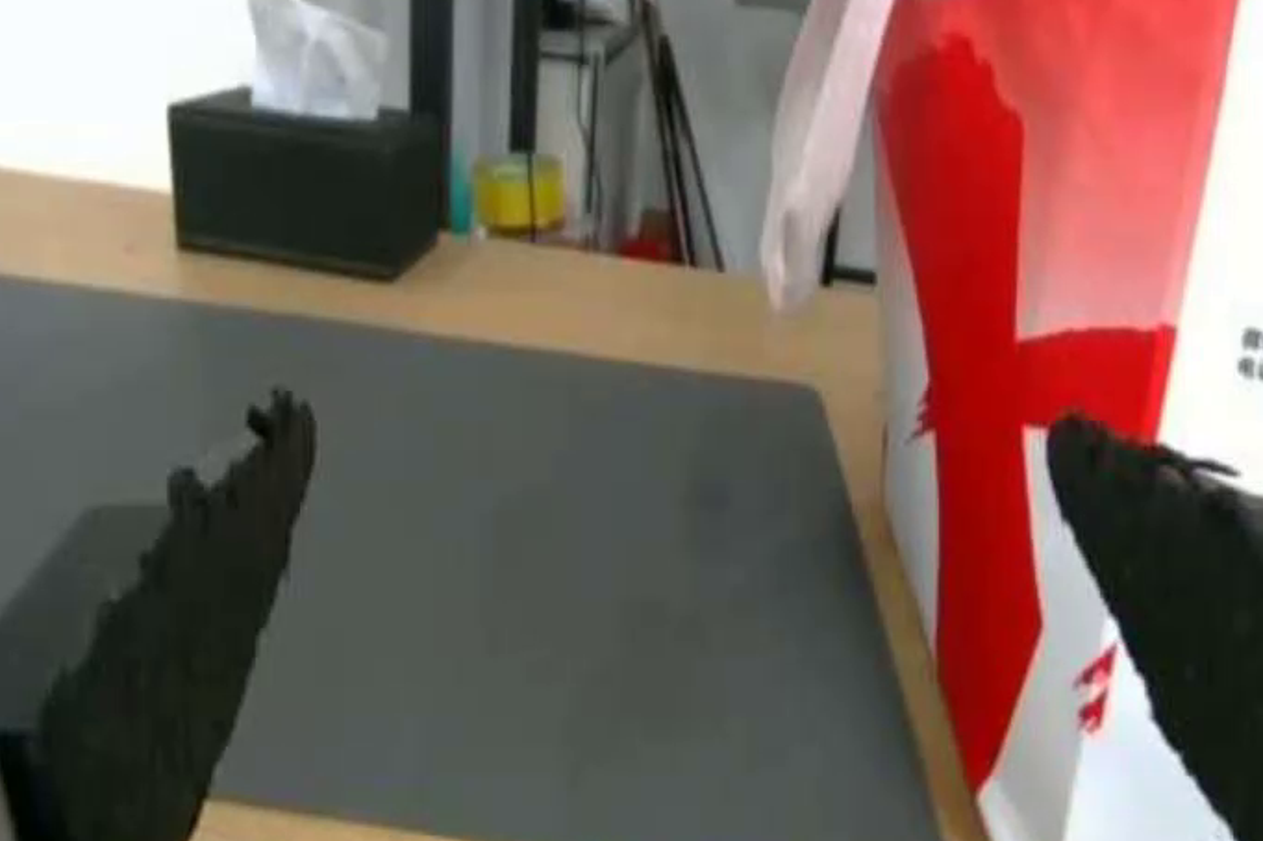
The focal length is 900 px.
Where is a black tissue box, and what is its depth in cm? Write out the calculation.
Location: (343, 197)
Edges: (170, 162), (445, 203)
Span in pixels = sqrt((445 - 170)^2 + (203 - 162)^2) = 278 px
Physical span ≈ 23.5 cm
Depth = focal length * physical span / span in pixels = 900 * 23.5 / 278 = 76.1 cm
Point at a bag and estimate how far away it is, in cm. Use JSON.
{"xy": [1187, 108], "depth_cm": 24.0}
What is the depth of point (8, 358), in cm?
58.2
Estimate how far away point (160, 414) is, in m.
0.544
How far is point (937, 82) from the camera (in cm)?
31.1
